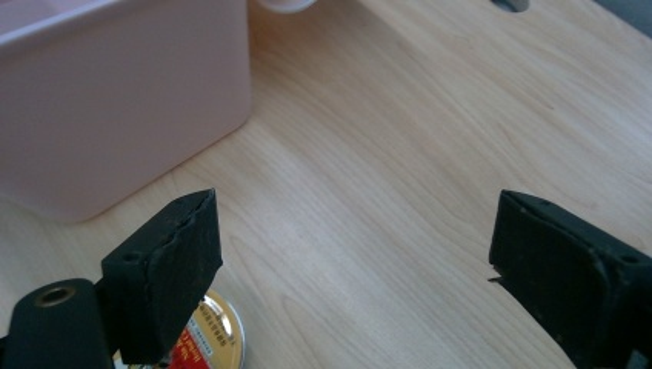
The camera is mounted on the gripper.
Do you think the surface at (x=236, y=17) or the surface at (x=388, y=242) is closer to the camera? the surface at (x=236, y=17)
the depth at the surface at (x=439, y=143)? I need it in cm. 26.6 cm
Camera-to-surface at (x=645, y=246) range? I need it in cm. 25.3 cm
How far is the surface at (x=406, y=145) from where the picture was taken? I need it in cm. 26.2 cm
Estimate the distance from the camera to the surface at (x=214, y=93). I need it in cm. 19.9 cm
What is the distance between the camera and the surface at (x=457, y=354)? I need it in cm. 20.3 cm
